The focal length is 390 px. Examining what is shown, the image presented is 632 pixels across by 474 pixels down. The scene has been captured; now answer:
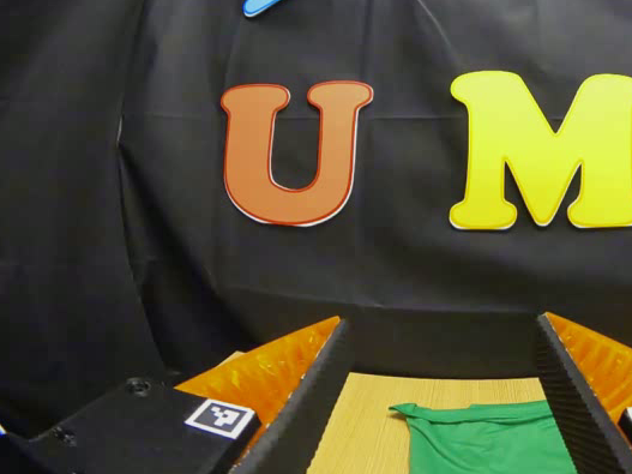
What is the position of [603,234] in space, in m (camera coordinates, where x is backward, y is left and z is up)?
(-0.491, -0.453, -0.014)

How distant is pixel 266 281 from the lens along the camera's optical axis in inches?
28.70

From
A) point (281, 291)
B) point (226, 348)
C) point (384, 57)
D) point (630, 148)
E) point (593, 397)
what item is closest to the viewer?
point (593, 397)

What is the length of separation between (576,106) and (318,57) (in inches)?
18.98

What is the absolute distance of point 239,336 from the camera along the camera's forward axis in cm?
79.7

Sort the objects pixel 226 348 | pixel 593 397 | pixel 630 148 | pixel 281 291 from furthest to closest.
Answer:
1. pixel 226 348
2. pixel 281 291
3. pixel 630 148
4. pixel 593 397

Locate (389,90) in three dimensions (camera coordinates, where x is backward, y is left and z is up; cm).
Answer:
(-60.6, -11.6, 28.4)

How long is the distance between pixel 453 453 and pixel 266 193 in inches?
22.51

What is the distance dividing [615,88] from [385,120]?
40.4 cm

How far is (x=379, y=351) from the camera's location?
0.676 metres

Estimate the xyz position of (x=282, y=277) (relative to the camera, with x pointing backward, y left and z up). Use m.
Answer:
(-0.715, 0.065, -0.086)

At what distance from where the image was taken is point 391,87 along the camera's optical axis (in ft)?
1.979

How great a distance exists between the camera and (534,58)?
19.14 inches

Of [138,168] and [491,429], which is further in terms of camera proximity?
[138,168]

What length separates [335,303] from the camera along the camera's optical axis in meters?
0.684

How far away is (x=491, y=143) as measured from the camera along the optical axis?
1.759 ft

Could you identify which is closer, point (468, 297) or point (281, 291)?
point (468, 297)

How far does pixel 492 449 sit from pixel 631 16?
866mm

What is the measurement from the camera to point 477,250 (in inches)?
22.54

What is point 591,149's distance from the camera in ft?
1.537

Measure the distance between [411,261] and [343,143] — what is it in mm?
256

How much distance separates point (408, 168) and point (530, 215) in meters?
0.220
